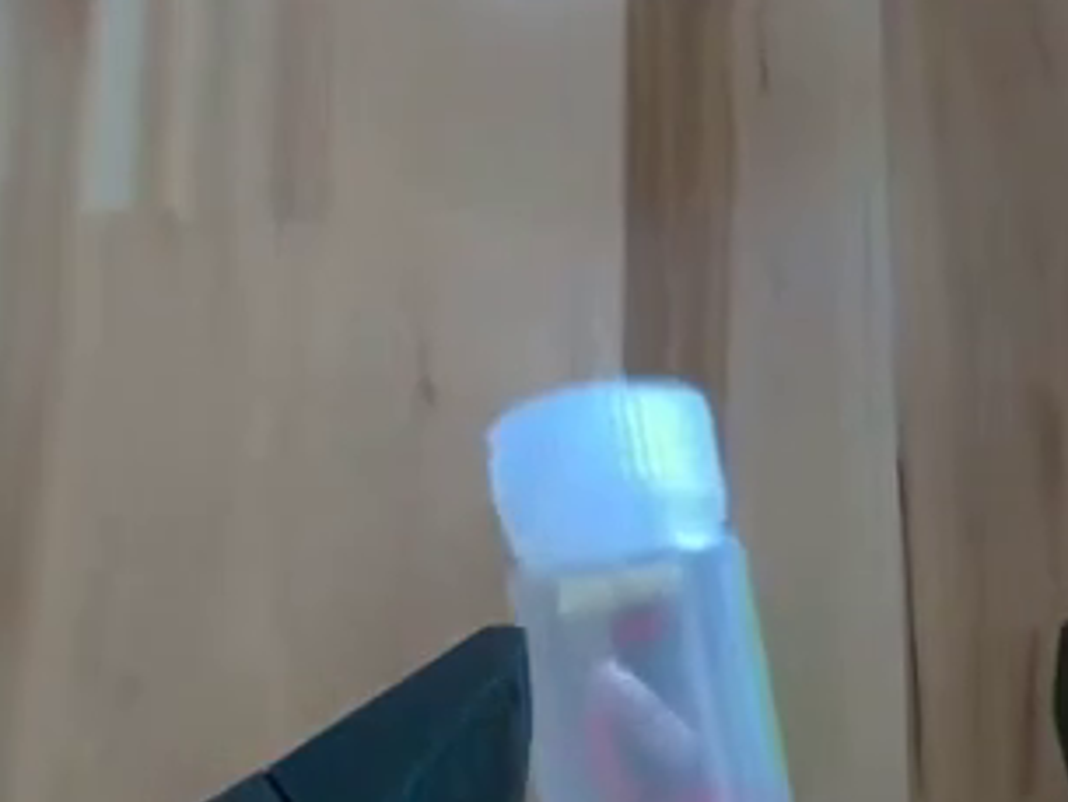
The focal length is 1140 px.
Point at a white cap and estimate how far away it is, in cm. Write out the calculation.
Pixel: (607, 488)
Edge pixels: (492, 493), (715, 450)
Span in the image = sqrt((715 - 492)^2 + (493 - 450)^2) = 227 px
Real span: about 3.1 cm
Distance = focal length * real span / span in the image = 1140 * 3.1 / 227 = 15.6 cm
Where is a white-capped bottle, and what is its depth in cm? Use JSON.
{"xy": [663, 789], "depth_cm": 14.7}
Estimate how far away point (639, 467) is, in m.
0.148
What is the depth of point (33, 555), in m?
0.170
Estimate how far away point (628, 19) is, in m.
0.192
